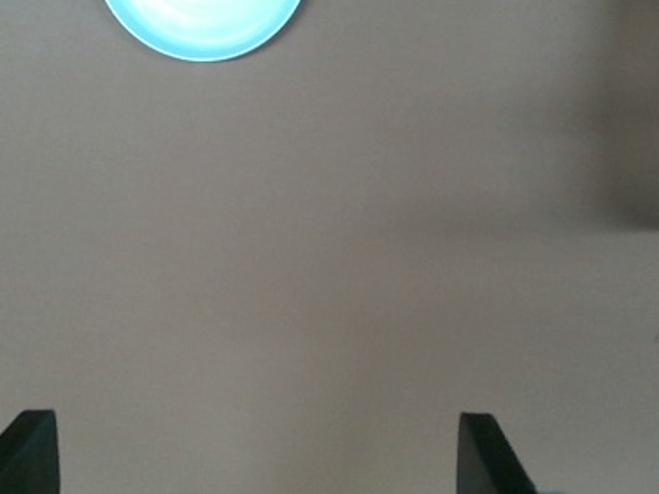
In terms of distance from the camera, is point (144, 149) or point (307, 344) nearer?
point (144, 149)

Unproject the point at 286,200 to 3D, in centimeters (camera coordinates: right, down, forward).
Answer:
(-4.0, -4.3, 62.3)

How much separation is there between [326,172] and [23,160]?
280 millimetres

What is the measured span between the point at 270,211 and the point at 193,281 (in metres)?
0.102

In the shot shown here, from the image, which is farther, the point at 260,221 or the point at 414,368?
the point at 414,368

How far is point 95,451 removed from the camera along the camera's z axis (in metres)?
0.703

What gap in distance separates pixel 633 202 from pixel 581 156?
66mm

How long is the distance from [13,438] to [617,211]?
594mm

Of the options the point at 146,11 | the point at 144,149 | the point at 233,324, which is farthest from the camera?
the point at 233,324

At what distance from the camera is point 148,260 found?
641 millimetres

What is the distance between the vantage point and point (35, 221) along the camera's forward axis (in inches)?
24.75

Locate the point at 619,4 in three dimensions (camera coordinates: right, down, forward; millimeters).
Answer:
(247, -207, 573)

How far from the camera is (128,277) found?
646 mm

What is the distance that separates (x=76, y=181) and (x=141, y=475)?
12.37 inches

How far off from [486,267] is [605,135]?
0.519 ft

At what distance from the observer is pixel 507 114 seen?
601 millimetres

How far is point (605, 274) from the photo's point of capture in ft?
2.121

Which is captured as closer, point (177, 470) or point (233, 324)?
point (233, 324)

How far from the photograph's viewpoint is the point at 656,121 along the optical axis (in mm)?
603

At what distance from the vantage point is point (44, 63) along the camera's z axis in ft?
1.918

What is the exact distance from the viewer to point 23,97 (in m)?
0.593

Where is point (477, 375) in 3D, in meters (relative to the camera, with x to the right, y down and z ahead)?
(0.143, 0.124, 0.678)

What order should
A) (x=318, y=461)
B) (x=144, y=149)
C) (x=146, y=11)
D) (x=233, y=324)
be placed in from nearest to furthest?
(x=146, y=11) → (x=144, y=149) → (x=233, y=324) → (x=318, y=461)
